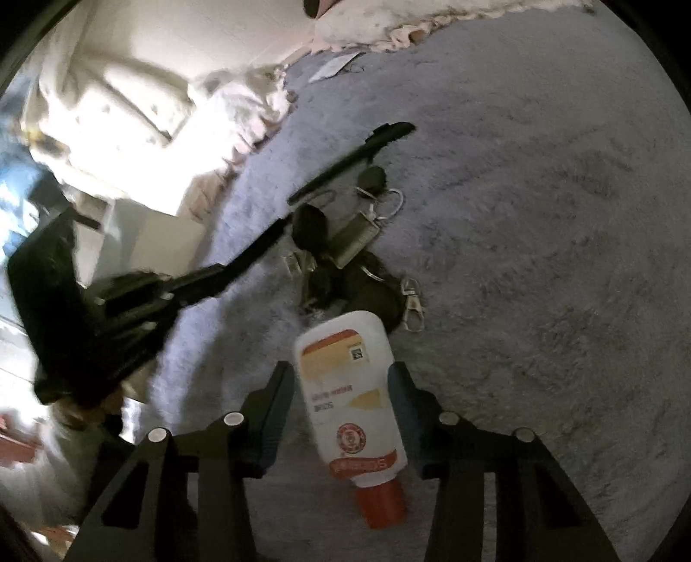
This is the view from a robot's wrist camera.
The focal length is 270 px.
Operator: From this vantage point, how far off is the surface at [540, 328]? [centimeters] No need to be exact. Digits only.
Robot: 11
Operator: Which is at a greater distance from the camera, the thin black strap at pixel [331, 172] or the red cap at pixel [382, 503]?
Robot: thin black strap
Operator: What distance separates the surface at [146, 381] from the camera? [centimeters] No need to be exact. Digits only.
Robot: 37
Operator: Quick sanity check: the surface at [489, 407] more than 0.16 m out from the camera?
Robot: No.
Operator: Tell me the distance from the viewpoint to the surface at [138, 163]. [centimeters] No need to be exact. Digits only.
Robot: 57
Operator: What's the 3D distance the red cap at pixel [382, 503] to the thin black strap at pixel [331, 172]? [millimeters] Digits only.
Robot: 259
